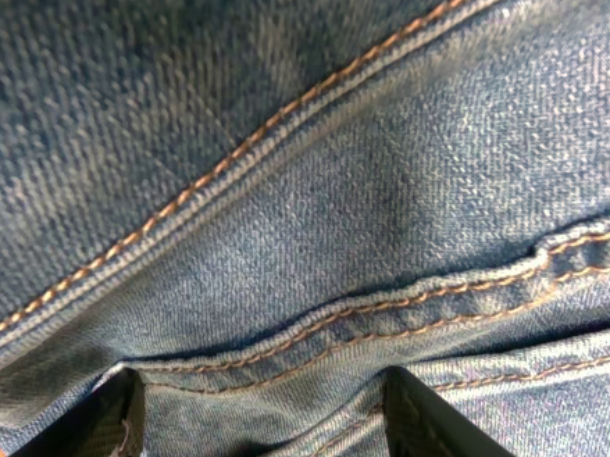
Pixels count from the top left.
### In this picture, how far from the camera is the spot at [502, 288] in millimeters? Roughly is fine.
87 millimetres.

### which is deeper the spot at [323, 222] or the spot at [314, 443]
The spot at [314, 443].

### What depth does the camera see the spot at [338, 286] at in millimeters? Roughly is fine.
86 millimetres.

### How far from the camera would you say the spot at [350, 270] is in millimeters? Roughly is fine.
85 millimetres.

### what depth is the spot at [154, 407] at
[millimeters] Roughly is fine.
94 millimetres.

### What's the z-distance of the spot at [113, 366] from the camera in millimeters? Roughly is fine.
87 millimetres.

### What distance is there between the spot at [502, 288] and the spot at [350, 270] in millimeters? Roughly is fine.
29 millimetres.

